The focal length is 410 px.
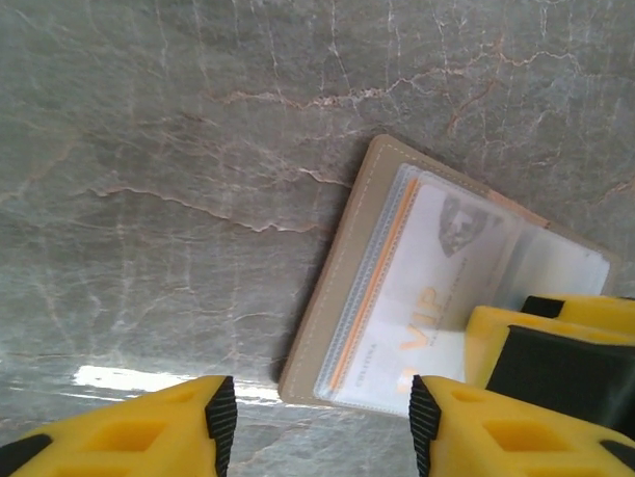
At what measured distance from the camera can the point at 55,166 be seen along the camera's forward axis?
11.6cm

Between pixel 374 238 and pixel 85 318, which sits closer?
pixel 85 318

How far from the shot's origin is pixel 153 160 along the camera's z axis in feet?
0.410

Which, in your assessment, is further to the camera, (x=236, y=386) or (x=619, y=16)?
(x=619, y=16)

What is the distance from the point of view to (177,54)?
122 mm

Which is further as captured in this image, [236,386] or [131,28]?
[236,386]

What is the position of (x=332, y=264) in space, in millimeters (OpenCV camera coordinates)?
(5, 10, 154)

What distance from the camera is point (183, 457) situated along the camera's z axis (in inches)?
2.62

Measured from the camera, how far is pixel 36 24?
0.355 feet

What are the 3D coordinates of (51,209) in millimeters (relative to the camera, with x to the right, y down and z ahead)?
(-77, -8, 118)

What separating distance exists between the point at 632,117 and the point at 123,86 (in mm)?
224

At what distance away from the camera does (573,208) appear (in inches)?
7.69

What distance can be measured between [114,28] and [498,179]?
5.97 inches

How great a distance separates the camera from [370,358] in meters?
0.160

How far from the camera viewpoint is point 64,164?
0.383ft

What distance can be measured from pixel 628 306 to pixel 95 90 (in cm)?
20.2

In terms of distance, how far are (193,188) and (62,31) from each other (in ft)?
0.177

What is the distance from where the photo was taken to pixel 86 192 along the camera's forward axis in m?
0.120

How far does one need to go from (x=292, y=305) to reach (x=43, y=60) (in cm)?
10.6

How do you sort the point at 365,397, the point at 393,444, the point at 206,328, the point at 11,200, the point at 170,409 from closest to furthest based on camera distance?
the point at 170,409 < the point at 11,200 < the point at 206,328 < the point at 365,397 < the point at 393,444

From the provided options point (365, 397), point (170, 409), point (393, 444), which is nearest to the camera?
point (170, 409)

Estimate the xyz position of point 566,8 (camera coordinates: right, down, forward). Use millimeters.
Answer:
(104, -96, 170)

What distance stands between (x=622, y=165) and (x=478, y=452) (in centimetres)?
20.2
